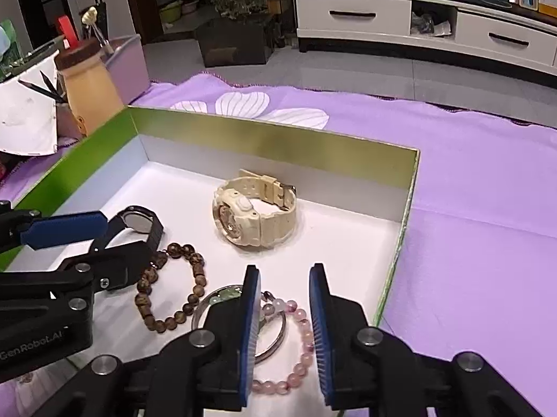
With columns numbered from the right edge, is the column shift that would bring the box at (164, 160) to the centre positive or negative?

negative

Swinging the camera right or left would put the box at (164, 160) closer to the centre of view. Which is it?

left

